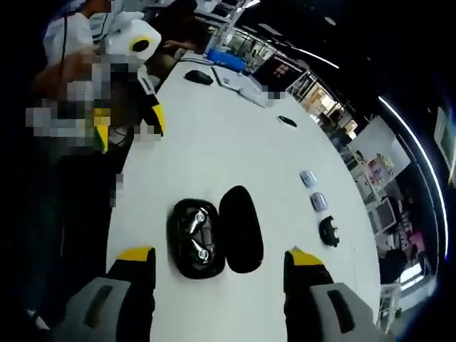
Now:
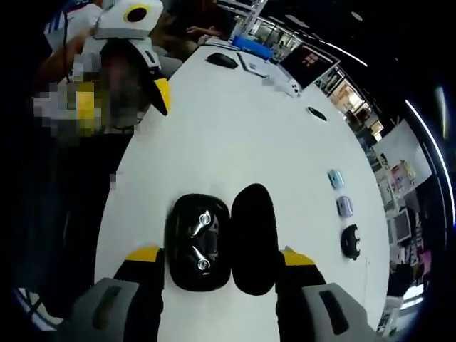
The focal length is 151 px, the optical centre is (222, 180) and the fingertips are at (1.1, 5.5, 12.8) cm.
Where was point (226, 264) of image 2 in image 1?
[221, 254]
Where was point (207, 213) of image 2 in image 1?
[201, 212]
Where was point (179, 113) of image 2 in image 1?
[168, 131]
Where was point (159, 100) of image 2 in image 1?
[156, 123]
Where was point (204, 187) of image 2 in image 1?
[195, 192]
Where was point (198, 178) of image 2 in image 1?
[189, 185]
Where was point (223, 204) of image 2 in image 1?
[212, 205]
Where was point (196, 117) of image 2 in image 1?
[182, 134]
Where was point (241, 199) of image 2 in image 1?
[226, 199]
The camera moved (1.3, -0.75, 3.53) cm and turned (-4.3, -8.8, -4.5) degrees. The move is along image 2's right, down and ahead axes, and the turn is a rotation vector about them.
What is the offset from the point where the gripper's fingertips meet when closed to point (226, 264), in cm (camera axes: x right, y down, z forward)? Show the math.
Match in image 1: (221, 254)
Lens distortion: too large to triangulate
Depth by eye ≈ 12.0 cm
Right of the camera ≈ 0.3 cm
Down from the camera ≈ 7.6 cm
From the fingertips = (right, down, depth) − fingertips = (0.3, 7.6, 12.0) − (1.1, 5.5, 12.8) = (-0.8, 2.1, -0.8) cm
Would closing now pinch that exact spot? no
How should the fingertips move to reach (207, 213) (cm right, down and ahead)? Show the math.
Match in image 1: (201, 212)
Lens distortion: small
With the camera's turn undone = (201, 212) rotated by (4.3, 8.8, 4.5) degrees = (222, 199)
Parallax in x = 222 − 207 = 15 px
Pixels from centre = 222 − 222 = 0 px
Depth = (focal length × move right − pixels from centre × move ahead) / parallax = (151 × 1.3 − 0 × 3.53) / 15 = (196.3 − 0) / 15 = 196.3 / 15 = 13.1 cm
Right of the camera = (x − centre x) × depth / focal length = (207 − 222) × 13.1 / 151 = -1.3 cm
Down from the camera = (y − centre y) × depth / focal length = (213 − 180) × 13.1 / 151 = 2.9 cm
From the fingertips = (right, down, depth) − fingertips = (-1.3, 2.9, 13.1) − (1.1, 5.5, 12.8) = (-2.4, -2.6, 0.3) cm
Would closing now pinch that exact spot? no
